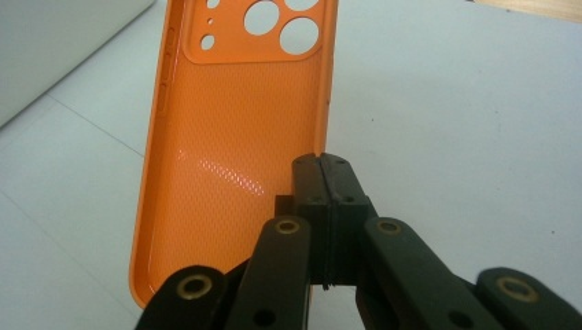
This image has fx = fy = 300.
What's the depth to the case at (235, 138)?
6.3 in
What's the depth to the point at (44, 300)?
8.4 in
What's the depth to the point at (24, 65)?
11.3 in
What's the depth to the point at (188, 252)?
6.2 in
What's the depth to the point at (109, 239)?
9.0 in
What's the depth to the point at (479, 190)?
8.2 in
